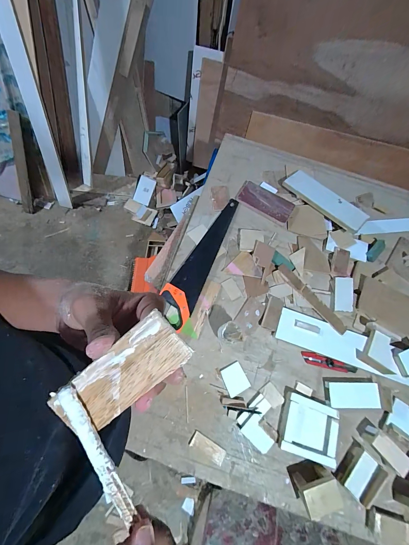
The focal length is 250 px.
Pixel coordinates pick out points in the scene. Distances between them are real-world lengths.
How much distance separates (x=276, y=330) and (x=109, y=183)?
1490 mm

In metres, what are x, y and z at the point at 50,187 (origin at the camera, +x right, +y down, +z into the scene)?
(-0.951, -0.524, 1.534)

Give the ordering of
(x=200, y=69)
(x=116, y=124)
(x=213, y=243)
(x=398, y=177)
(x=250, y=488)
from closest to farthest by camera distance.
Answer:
1. (x=250, y=488)
2. (x=213, y=243)
3. (x=200, y=69)
4. (x=398, y=177)
5. (x=116, y=124)

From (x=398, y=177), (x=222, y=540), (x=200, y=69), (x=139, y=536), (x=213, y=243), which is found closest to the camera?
(x=139, y=536)

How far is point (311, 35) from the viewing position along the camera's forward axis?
3.479 ft

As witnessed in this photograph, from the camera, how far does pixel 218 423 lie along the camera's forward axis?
0.662m

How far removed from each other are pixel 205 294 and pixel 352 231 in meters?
0.545

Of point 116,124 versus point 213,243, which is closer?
point 213,243

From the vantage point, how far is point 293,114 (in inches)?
49.09

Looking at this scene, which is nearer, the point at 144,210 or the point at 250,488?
the point at 250,488

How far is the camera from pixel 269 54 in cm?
113.6

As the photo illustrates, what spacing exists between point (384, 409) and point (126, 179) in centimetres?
175.7

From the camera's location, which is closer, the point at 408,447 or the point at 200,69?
the point at 408,447

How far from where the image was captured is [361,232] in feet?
2.869

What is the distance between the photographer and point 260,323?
2.462 ft

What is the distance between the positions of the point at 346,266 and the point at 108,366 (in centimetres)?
83.3

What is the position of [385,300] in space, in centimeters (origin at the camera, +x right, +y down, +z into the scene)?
(56.6, 8.7, 77.9)

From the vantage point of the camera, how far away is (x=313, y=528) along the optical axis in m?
1.058

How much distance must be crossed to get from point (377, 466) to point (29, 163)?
2.007 m

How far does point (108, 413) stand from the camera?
0.163 m

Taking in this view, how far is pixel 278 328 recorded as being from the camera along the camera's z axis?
73.8 centimetres

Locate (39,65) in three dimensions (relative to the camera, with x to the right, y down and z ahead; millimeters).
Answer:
(-821, -1033, 1237)

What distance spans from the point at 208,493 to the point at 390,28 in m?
2.102
